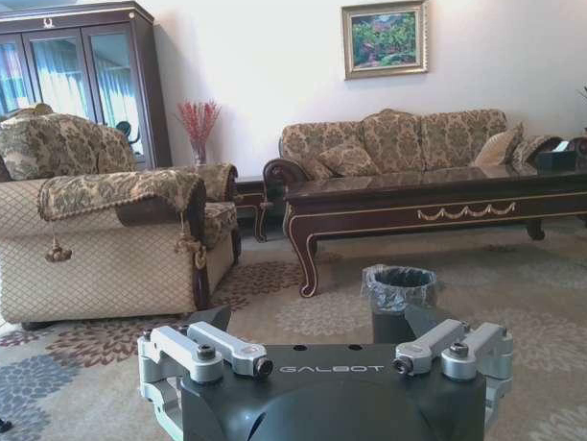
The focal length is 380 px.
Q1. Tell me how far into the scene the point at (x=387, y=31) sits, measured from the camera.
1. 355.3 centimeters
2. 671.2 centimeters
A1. 1

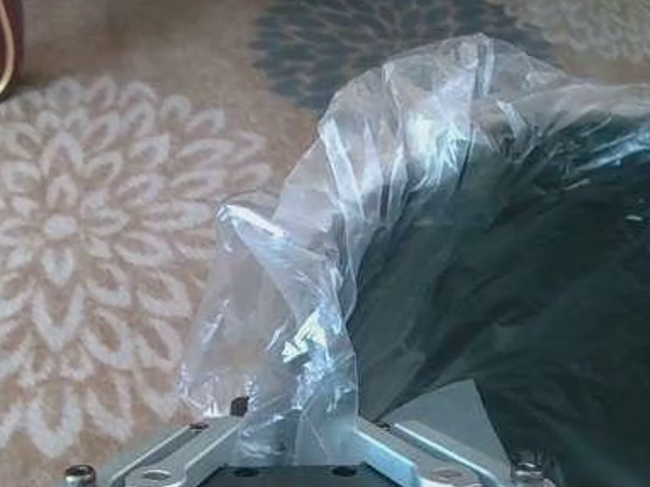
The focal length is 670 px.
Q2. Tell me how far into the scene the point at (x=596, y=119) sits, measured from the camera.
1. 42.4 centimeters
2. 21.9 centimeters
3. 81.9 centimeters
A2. 2

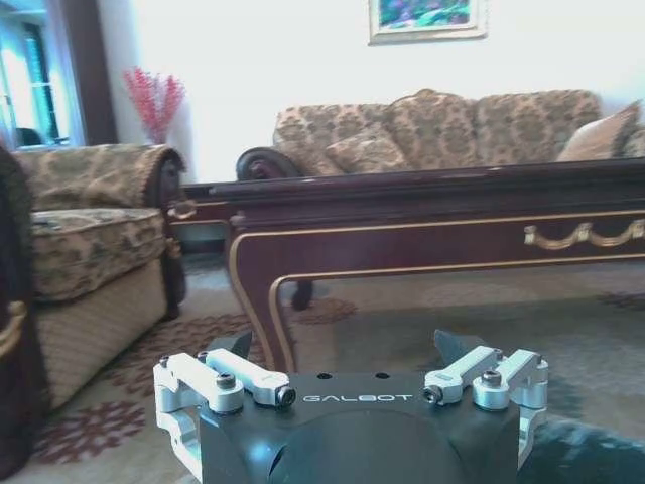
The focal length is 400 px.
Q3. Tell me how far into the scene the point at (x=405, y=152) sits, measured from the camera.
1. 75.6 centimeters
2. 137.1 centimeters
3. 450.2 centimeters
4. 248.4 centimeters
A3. 4

